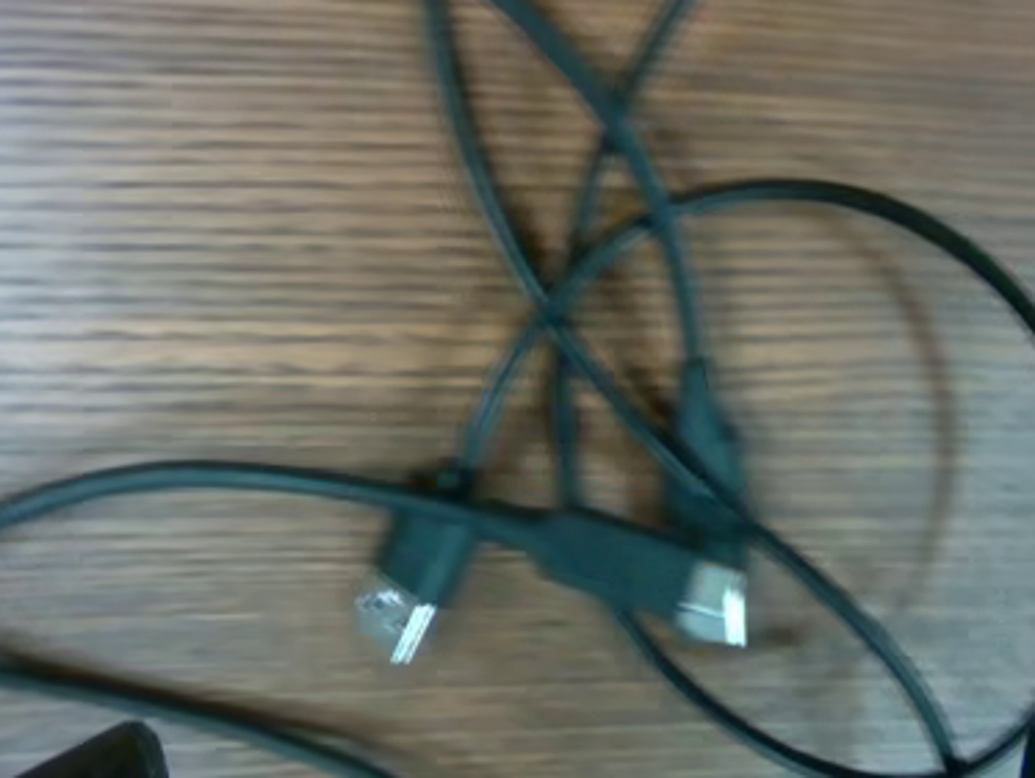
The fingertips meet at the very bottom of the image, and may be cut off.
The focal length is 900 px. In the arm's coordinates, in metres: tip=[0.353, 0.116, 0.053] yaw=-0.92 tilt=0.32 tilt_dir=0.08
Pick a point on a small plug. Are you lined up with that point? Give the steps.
Small plug: pixel (427, 546)
Where the gripper would land: (541, 585)
Gap right in the image ≈ -0.019 m
Gap up in the image ≈ 0.010 m
Image right, in the arm's axes = (cos(yaw), sin(yaw)) = (cos(-0.92), sin(-0.92)) = (0.606, -0.796)
Image up, in the arm's axes = (-sin(yaw), cos(yaw)) = (0.796, 0.606)
Move = gap right × image right + gap up × image up = -0.019 × (0.606, -0.796) + 0.010 × (0.796, 0.606) = (-0.004, 0.021) m
Target = tip + move = (0.353, 0.116) + (-0.004, 0.021) = (0.349, 0.137) m
Distance to move = √((-0.004)² + 0.021²) = 0.021 m
Lined up (within 0.02 m)? 0.021 ≥ 0.02, so no
